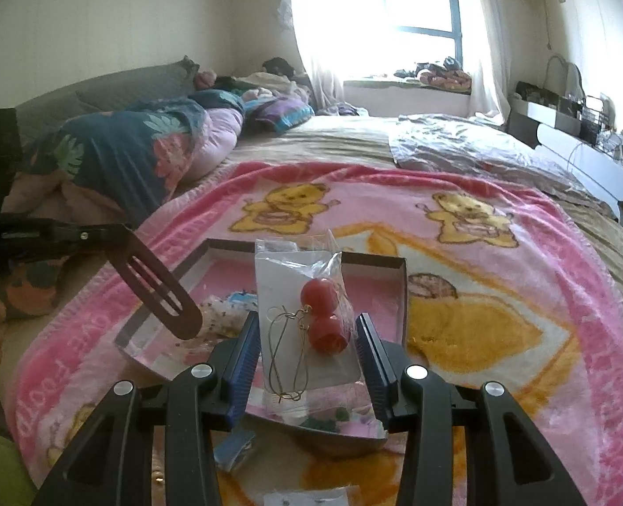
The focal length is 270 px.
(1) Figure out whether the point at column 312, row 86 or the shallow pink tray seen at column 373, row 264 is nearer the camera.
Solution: the shallow pink tray seen at column 373, row 264
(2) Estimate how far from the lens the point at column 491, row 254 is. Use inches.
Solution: roughly 14.7 inches
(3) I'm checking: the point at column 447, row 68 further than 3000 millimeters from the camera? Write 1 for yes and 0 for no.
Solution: 0
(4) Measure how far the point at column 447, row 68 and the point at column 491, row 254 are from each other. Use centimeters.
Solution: roughly 263.7 centimeters
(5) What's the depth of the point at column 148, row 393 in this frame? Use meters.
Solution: roughly 0.068 meters
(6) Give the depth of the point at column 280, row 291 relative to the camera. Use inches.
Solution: roughly 4.7 inches
